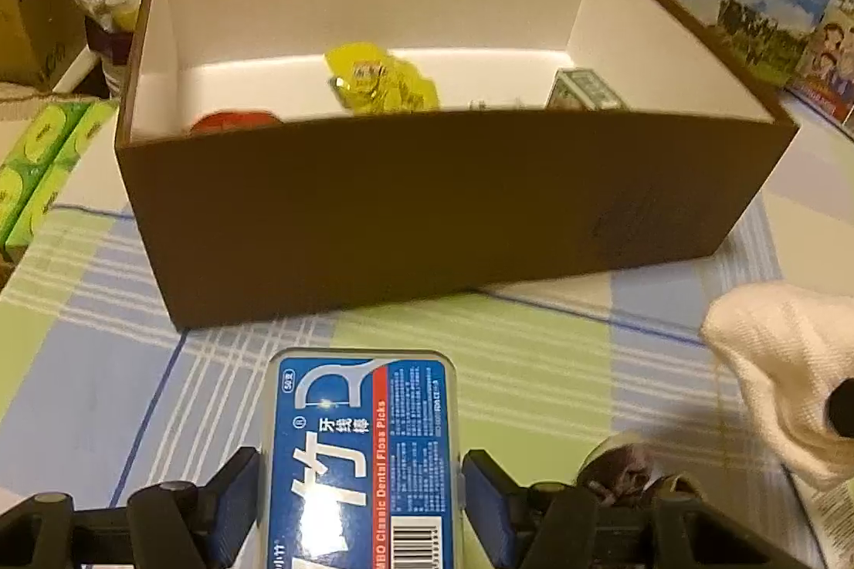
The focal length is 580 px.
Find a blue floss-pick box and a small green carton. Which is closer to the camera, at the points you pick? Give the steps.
Blue floss-pick box: pixel (364, 449), depth ≈ 14.6 cm
Small green carton: pixel (584, 90), depth ≈ 33.0 cm
Depths: 14.6 < 33.0
Answer: blue floss-pick box
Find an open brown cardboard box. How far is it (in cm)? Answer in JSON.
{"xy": [442, 210], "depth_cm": 24.6}
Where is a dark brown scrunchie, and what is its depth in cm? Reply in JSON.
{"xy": [627, 472], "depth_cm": 21.1}
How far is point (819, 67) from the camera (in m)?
0.448
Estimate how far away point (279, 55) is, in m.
0.415
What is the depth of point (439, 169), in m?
0.224
